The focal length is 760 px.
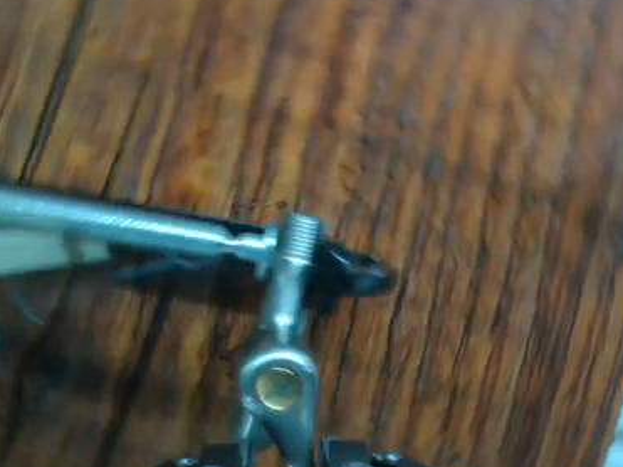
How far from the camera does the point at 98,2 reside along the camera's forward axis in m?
0.42

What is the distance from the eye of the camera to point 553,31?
43.6 cm

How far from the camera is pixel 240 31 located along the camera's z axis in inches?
16.72

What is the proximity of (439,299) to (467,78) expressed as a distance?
12.6 cm

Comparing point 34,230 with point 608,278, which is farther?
point 608,278

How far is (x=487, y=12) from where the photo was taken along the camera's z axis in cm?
43.3

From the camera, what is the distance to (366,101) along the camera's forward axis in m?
0.43

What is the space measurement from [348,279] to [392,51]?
180 mm

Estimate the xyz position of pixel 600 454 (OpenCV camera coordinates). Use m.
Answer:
(0.165, 0.126, 0.437)

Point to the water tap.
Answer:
(279, 309)

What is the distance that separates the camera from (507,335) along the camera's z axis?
1.419 ft

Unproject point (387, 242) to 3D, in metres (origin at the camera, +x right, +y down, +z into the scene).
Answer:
(0.043, 0.005, 0.429)

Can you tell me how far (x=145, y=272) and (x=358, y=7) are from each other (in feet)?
0.62

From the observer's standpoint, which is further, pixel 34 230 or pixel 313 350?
pixel 313 350

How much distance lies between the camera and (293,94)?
426 millimetres

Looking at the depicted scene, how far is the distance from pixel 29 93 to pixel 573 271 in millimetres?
320

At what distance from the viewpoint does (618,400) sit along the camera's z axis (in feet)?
1.44
